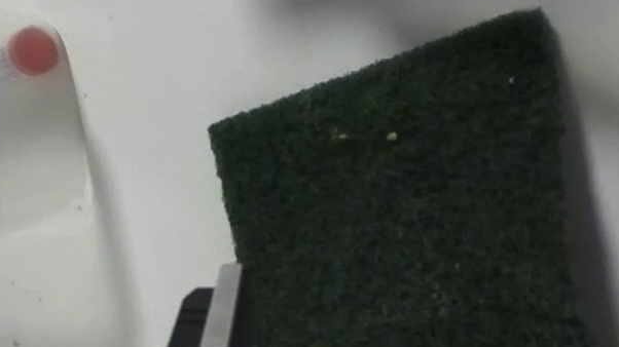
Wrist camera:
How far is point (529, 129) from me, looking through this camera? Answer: ~19.3 centimeters
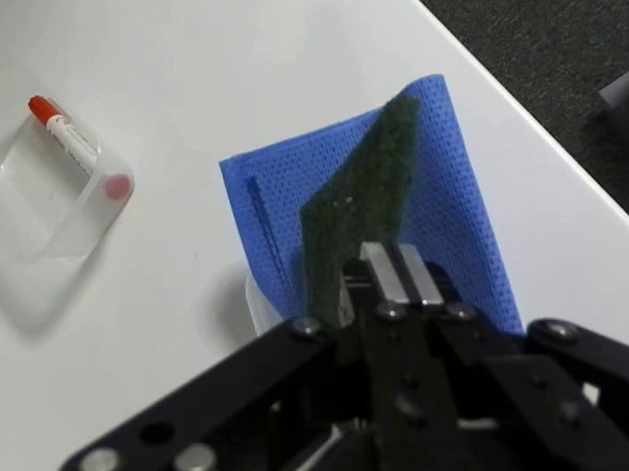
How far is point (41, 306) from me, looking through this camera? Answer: ~48.2 centimeters
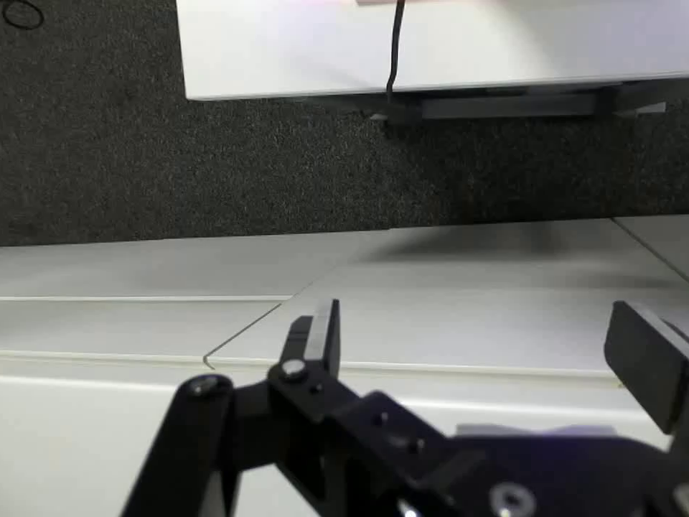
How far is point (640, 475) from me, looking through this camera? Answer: ~8.7 centimeters
